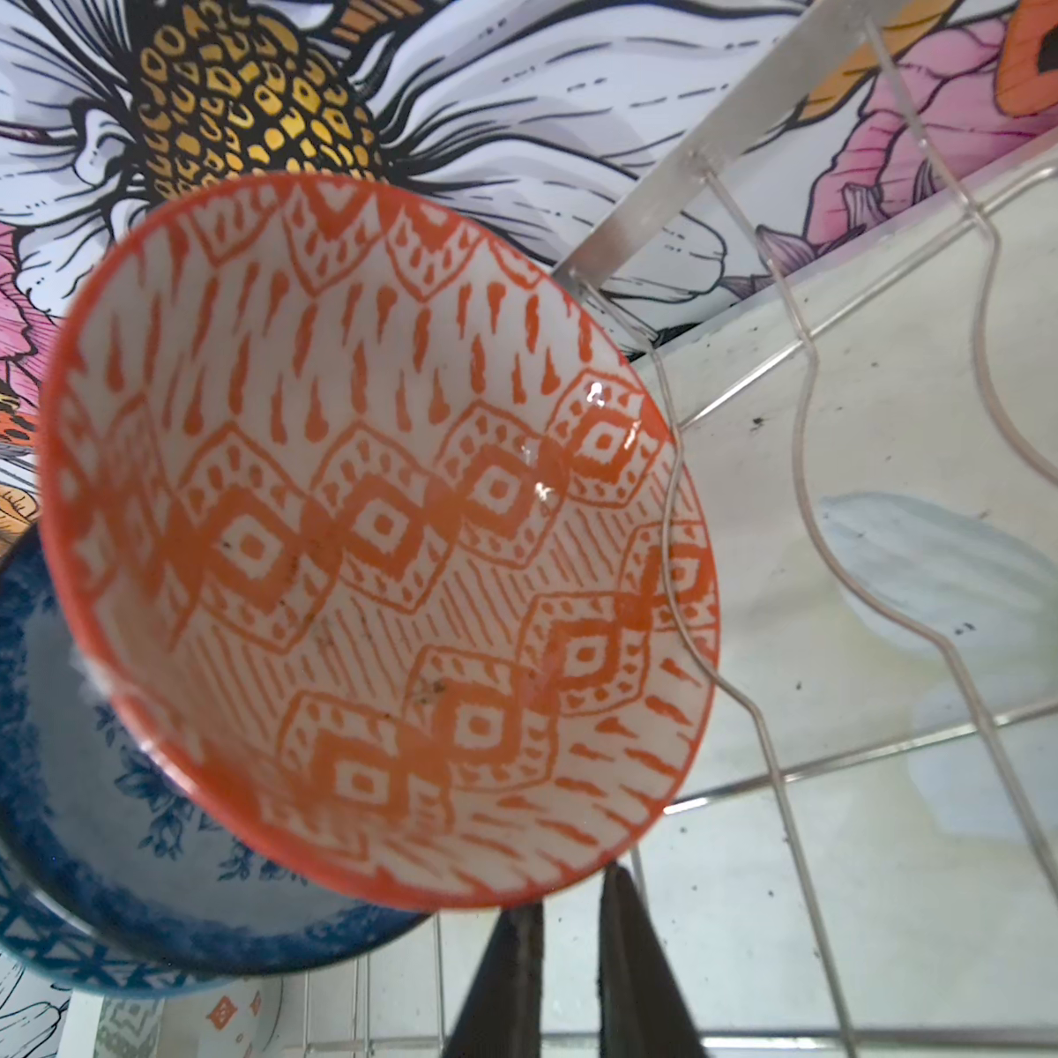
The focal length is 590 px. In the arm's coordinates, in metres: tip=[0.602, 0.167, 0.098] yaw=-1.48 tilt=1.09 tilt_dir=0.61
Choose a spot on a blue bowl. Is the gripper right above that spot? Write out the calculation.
Blue bowl: at (211, 931)
Where the gripper would land: (788, 872)
Offset right in the image ≈ -0.073 m
Offset up in the image ≈ -0.007 m
Image right, in the arm's axes = (cos(yaw), sin(yaw)) = (cos(-1.48), sin(-1.48)) = (0.091, -0.996)
Image up, in the arm's axes = (-sin(yaw), cos(yaw)) = (0.996, 0.091)
Move = offset right × image right + offset up × image up = -0.073 × (0.091, -0.996) + (-0.007) × (0.996, 0.091) = (-0.014, 0.072) m
Target = tip + move = (0.602, 0.167) + (-0.014, 0.072) = (0.588, 0.239) m
Length of the move = √((-0.014)² + 0.072²) = 0.073 m
Lined up (within 0.02 m)? 0.073 ≥ 0.02, so no
